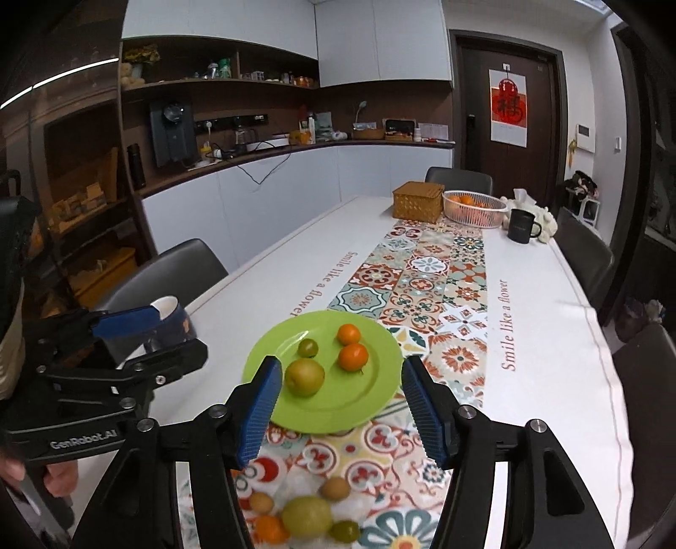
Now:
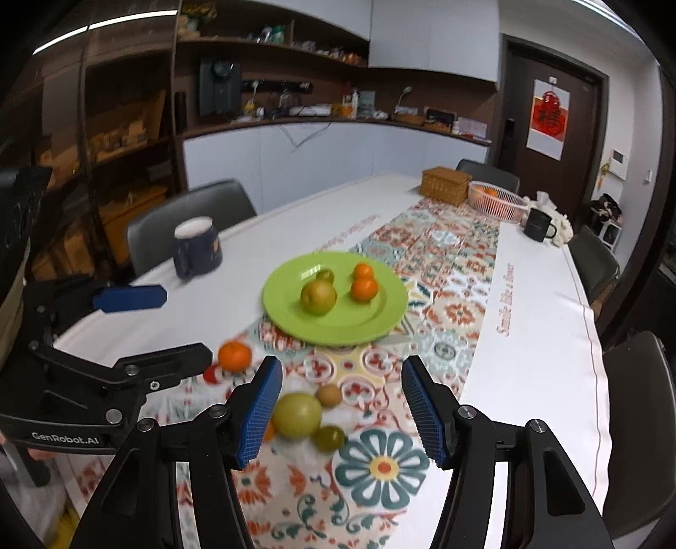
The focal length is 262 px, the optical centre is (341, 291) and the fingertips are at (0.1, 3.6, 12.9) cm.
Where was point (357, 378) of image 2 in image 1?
[362, 461]
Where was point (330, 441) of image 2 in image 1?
[347, 536]
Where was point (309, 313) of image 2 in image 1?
[299, 396]
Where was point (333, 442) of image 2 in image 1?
[349, 537]
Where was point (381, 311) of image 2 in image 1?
[376, 378]
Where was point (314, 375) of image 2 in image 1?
[317, 466]
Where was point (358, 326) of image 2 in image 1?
[354, 403]
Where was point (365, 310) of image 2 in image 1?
[358, 380]
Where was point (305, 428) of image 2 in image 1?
[317, 530]
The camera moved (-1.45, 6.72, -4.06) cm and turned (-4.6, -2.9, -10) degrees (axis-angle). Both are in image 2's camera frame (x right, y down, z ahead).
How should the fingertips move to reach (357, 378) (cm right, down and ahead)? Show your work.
Same point in image 1: (362, 461)
Lens distortion: too large to triangulate
Estimated depth ≈ 29.7 cm
Right of the camera ≈ 1.9 cm
Down from the camera ≈ 10.3 cm
Offset = (right, down, depth) − fingertips = (1.9, 10.3, 29.7) − (0.1, 3.6, 12.9) = (1.8, 6.7, 16.8) cm
Would the fingertips close on that exact spot? no
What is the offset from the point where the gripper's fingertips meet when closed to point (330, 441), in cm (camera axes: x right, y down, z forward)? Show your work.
Same point in image 1: (347, 536)
Lens distortion: too large to triangulate
Estimated depth ≈ 21.4 cm
Right of the camera ≈ -1.0 cm
Down from the camera ≈ 14.0 cm
Offset = (right, down, depth) − fingertips = (-1.0, 14.0, 21.4) − (0.1, 3.6, 12.9) = (-1.1, 10.4, 8.5) cm
Would the fingertips close on that exact spot? no
